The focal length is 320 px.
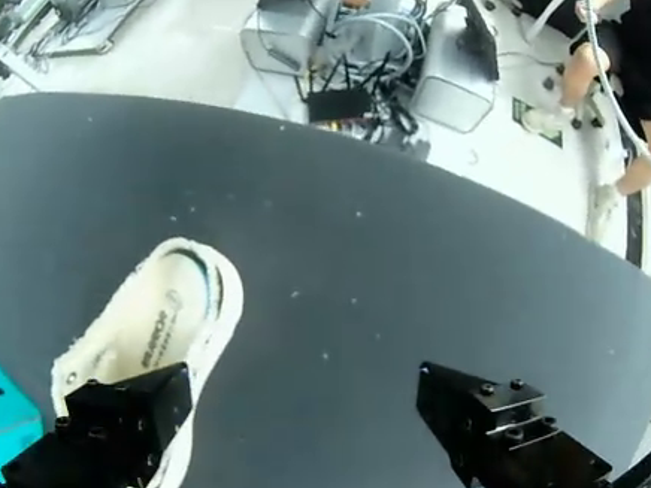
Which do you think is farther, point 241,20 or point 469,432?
point 241,20

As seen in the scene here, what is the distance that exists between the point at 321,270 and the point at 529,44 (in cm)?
180.9

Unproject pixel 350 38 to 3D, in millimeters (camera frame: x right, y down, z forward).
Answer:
(86, -628, 814)

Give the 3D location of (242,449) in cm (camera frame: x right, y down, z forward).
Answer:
(-6.6, 16.9, 21.3)

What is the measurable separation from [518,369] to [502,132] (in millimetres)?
1131

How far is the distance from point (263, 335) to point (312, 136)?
0.165 meters

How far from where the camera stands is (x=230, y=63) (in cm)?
109.8

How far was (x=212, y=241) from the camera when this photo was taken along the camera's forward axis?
0.784 feet

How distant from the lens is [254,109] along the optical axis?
3.167 ft

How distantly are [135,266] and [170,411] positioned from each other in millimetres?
199

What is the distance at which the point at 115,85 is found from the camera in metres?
1.097

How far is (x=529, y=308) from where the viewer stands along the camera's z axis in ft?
0.765

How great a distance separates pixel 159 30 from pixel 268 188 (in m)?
1.584

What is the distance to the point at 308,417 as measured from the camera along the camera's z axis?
0.718ft

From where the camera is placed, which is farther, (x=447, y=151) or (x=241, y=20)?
(x=241, y=20)

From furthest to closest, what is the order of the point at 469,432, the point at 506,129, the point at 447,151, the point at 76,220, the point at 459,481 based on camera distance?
1. the point at 506,129
2. the point at 447,151
3. the point at 76,220
4. the point at 459,481
5. the point at 469,432

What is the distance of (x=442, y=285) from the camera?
23.5 cm

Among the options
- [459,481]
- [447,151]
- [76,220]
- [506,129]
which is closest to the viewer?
[459,481]

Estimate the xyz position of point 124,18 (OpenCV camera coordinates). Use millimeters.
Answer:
(-1061, -1269, 1132)

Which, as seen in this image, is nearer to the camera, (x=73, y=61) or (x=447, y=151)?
(x=447, y=151)

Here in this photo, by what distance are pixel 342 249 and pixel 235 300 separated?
0.289 ft

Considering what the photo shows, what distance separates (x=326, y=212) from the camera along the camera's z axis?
243 mm

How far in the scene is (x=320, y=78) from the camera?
0.947m
